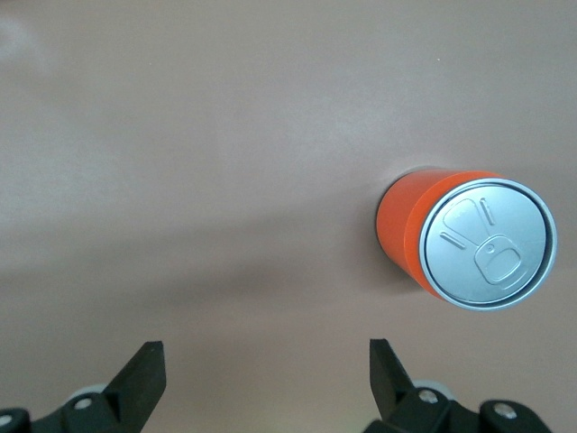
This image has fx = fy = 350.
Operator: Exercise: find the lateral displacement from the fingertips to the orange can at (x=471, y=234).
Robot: right by 23.3 cm
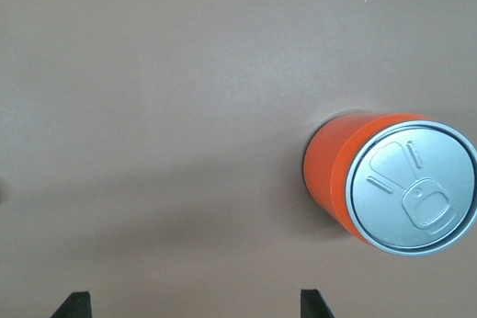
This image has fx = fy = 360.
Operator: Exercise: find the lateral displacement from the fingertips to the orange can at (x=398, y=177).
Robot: right by 22.5 cm
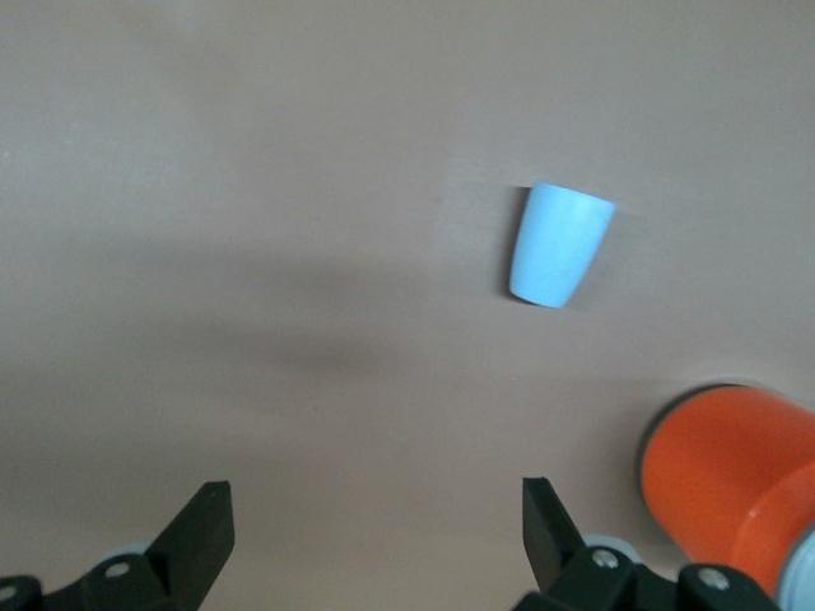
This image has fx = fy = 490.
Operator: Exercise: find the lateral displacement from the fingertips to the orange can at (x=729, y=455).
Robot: right by 27.8 cm
